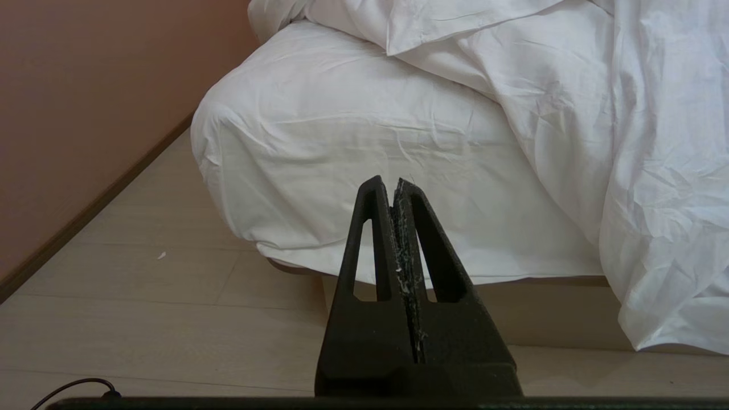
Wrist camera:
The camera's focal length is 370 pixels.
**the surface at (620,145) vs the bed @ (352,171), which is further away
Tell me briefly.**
the bed @ (352,171)

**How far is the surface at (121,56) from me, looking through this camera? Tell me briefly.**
About 1345 mm.

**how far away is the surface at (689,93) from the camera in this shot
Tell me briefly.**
Maybe 350 mm.

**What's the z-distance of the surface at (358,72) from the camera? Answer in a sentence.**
The camera is 540 mm from the surface at (358,72).

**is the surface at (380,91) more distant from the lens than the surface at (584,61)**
yes

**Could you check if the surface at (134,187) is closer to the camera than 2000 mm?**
yes

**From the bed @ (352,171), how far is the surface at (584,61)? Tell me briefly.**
Around 303 mm.

